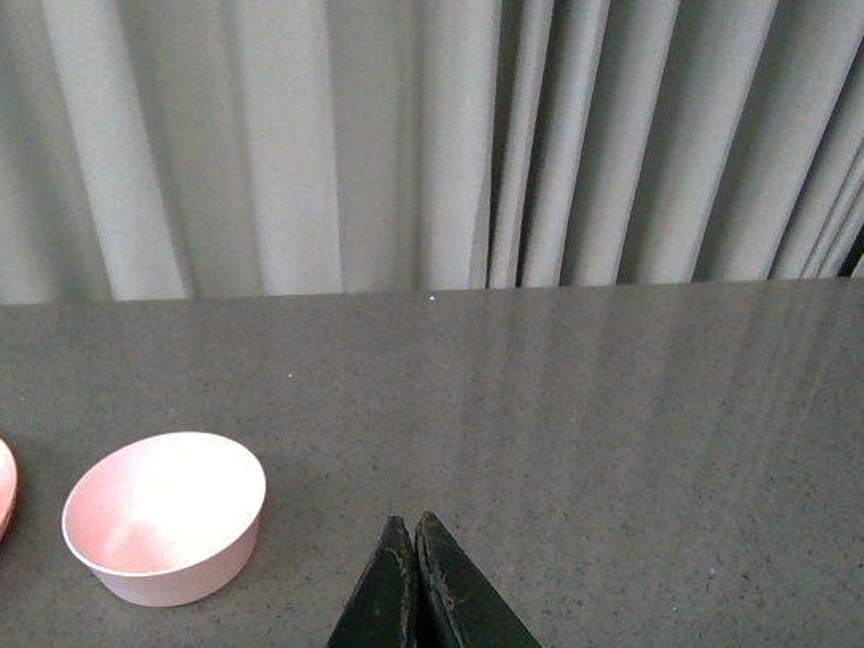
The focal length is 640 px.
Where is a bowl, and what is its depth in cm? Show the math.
Location: (161, 518)
Edge pixels: (102, 580), (242, 446)
Span in the image = sqrt((242 - 102)^2 + (580 - 446)^2) = 194 px
Physical span: about 12.2 cm
Distance from the camera = focal length * physical span / span in the image = 640 * 12.2 / 194 = 40.2 cm
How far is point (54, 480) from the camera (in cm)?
46.9
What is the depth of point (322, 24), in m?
0.575
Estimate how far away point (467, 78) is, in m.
0.594
